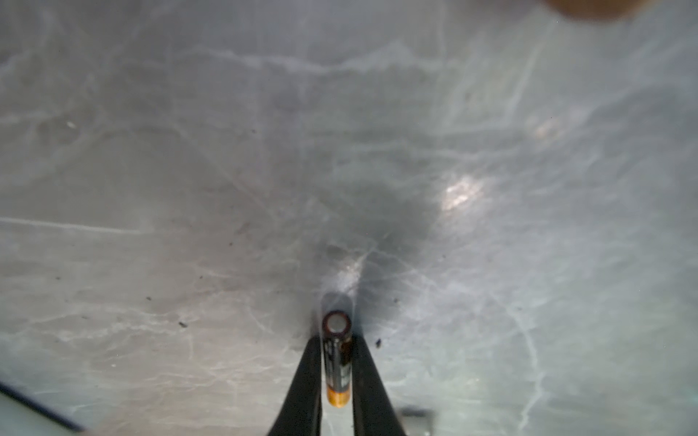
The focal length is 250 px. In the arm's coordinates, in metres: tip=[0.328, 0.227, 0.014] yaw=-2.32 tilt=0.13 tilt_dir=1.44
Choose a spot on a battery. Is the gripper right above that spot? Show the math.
Battery: pixel (335, 321)
Spot straight below the gripper: (338, 351)
Gap right in the image ≈ -0.001 m
Gap up in the image ≈ 0.016 m
Image right, in the arm's axes = (cos(yaw), sin(yaw)) = (cos(-2.32), sin(-2.32)) = (-0.681, -0.732)
Image up, in the arm's axes = (-sin(yaw), cos(yaw)) = (0.732, -0.681)
Move = gap right * image right + gap up * image up = -0.001 * (-0.681, -0.732) + 0.016 * (0.732, -0.681) = (0.012, -0.010) m
Goal = tip + move = (0.328, 0.227) + (0.012, -0.010) = (0.340, 0.217) m
Distance to move = sqrt(0.012^2 + (-0.010)^2) = 0.016 m
Lined up (within 0.02 m)? 0.016 < 0.02, so yes
